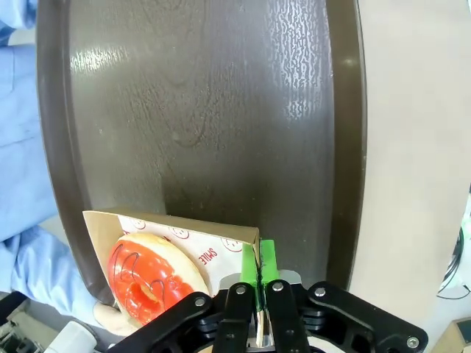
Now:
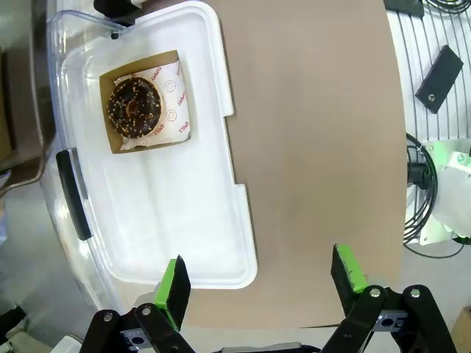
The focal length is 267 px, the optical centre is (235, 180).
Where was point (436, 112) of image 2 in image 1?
out of view
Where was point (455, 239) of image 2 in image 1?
[464, 286]
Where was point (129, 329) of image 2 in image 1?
on the gripper
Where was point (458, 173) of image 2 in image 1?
out of view
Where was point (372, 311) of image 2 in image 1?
on the gripper
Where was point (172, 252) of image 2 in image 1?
hidden
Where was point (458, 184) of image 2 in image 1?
out of view
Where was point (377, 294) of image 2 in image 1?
on the gripper
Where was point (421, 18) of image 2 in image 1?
out of view
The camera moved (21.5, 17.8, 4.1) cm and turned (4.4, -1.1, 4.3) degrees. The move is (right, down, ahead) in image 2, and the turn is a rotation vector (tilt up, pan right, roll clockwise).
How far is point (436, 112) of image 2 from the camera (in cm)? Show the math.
Match in image 1: out of view, so can't triangulate
Depth: about 42.0 cm
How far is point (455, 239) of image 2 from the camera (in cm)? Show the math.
Match in image 1: (464, 286)
Lens distortion: too large to triangulate
Depth: about 48.1 cm
